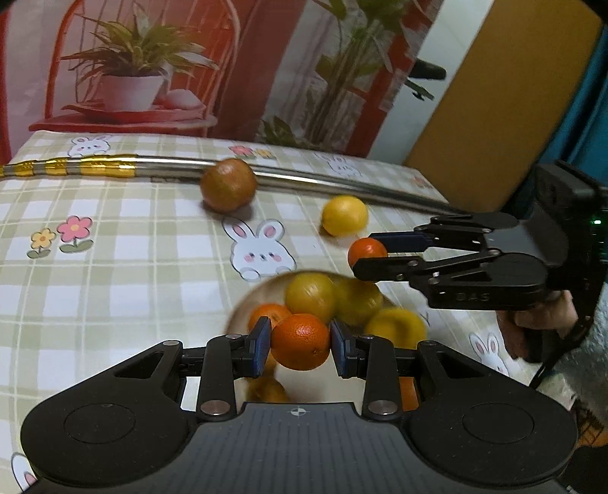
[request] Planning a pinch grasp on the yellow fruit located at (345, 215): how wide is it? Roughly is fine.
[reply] about 0.06 metres
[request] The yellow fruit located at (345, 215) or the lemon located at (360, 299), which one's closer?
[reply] the lemon
